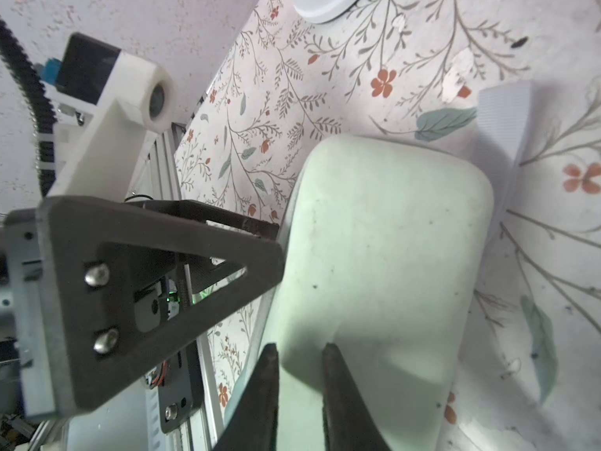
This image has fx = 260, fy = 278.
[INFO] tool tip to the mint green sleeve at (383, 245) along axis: 14 millimetres
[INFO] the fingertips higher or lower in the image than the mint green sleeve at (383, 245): lower
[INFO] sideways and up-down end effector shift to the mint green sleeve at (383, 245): right by 28 millimetres, then up by 38 millimetres
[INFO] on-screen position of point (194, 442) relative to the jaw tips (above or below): below
